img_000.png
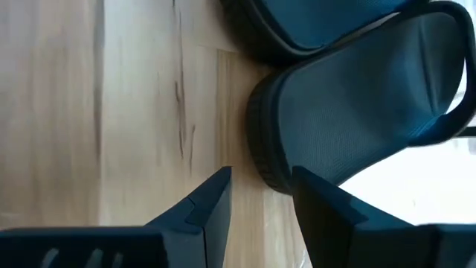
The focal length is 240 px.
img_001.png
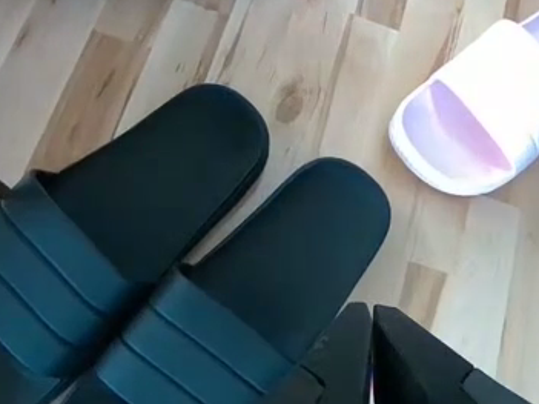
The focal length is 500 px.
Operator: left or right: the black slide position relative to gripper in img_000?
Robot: right
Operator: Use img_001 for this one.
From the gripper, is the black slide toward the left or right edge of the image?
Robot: left
